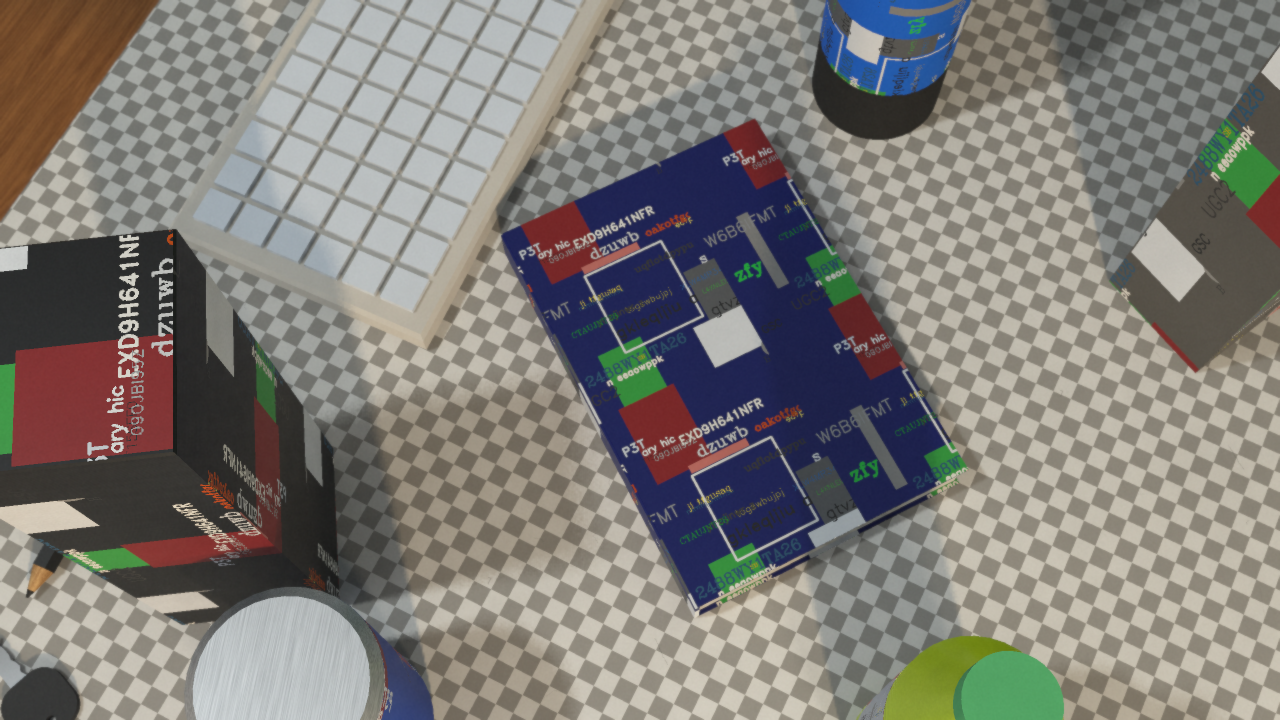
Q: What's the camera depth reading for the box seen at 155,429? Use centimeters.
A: 40.5
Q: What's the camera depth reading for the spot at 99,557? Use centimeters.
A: 49.4
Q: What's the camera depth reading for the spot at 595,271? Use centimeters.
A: 63.8
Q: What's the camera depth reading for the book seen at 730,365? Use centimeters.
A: 62.2
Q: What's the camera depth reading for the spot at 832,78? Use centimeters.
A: 65.7
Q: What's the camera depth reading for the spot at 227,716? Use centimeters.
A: 47.5
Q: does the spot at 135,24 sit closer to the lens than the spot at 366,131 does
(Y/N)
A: N
